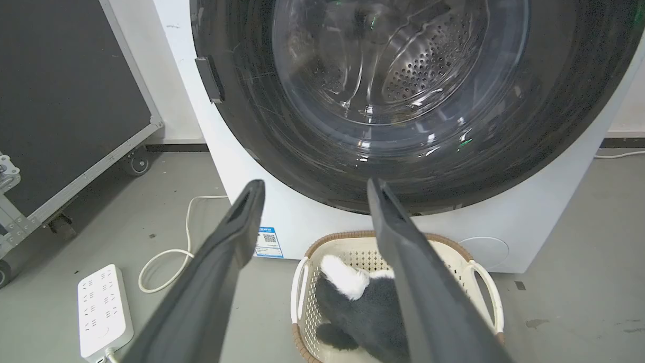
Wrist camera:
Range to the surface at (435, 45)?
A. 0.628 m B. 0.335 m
B

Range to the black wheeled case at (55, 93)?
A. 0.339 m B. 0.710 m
B

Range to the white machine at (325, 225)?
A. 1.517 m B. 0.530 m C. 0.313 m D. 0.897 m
B

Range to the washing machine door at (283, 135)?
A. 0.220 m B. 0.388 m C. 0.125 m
B

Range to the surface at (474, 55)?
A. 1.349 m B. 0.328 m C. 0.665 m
B

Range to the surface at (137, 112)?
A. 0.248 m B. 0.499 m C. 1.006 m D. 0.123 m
C

